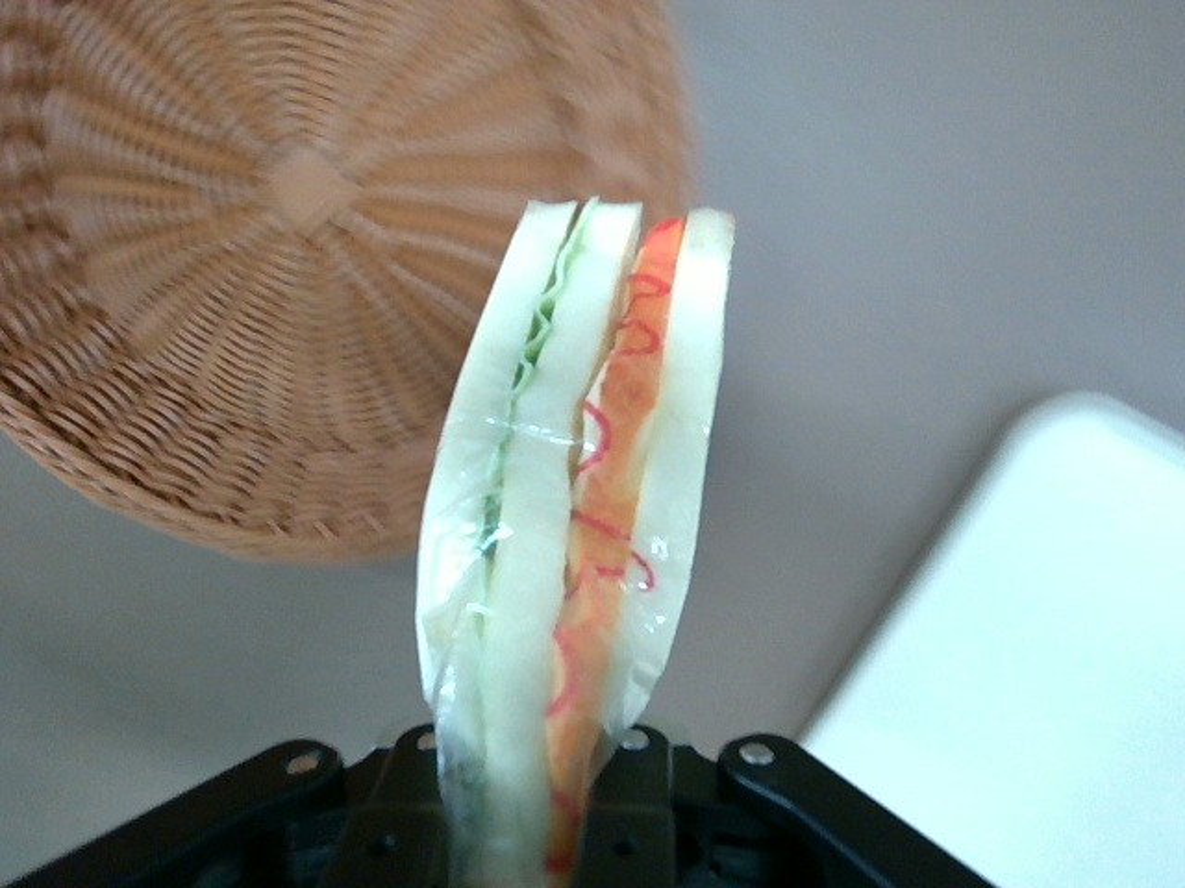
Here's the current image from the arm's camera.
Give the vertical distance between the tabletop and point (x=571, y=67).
approximately 1.6 centimeters
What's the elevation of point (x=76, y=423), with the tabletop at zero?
approximately 4.6 centimeters
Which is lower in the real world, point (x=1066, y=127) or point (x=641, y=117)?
point (x=1066, y=127)
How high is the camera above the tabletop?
approximately 32.0 centimeters
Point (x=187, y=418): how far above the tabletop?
approximately 1.9 centimeters
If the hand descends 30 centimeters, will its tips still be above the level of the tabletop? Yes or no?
no
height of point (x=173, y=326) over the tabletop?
approximately 1.5 centimeters
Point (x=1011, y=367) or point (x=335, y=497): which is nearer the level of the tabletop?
point (x=1011, y=367)
